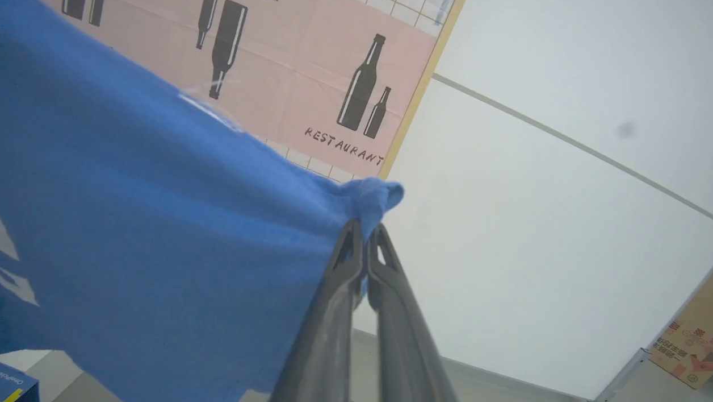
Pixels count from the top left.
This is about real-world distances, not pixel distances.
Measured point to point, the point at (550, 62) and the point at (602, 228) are 0.464 metres apart.
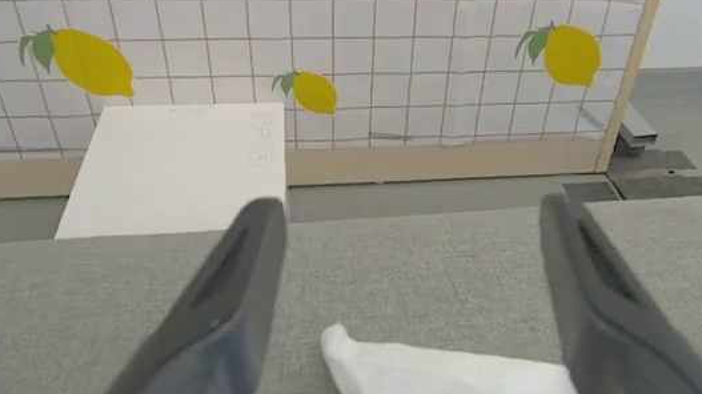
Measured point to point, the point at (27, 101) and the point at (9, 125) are 0.042 metres apart.
